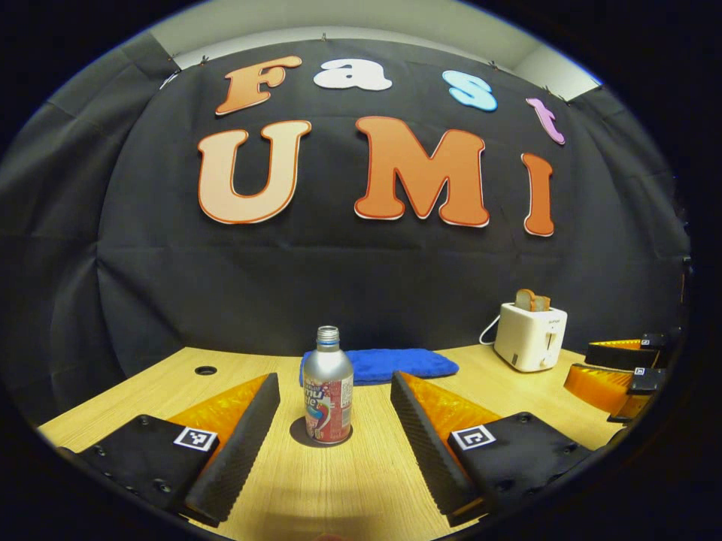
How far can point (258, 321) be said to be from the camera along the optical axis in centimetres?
53.1

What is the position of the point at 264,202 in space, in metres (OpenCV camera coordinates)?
(-0.217, -0.180, 0.500)

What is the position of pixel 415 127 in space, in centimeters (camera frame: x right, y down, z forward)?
(16.0, -43.3, 52.9)

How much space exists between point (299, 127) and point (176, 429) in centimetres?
65.2

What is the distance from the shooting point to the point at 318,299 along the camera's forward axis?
1.787 feet

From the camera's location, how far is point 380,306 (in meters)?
0.569

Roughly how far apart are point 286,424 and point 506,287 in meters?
0.662

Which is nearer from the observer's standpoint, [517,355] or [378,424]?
[378,424]

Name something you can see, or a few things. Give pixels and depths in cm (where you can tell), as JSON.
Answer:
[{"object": "dark round coaster", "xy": [299, 434], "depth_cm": 25.3}, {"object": "water bottle", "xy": [326, 387]}]

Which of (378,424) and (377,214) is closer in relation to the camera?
(378,424)

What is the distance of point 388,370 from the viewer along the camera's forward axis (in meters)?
0.445

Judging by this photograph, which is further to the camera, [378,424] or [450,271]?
[450,271]

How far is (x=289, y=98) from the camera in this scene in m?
0.472

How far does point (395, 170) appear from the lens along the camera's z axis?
534 mm

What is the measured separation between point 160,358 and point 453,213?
0.955m

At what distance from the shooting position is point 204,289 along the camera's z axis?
1.642ft

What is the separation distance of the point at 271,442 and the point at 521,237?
0.794 m

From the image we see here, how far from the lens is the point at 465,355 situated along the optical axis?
0.549 metres
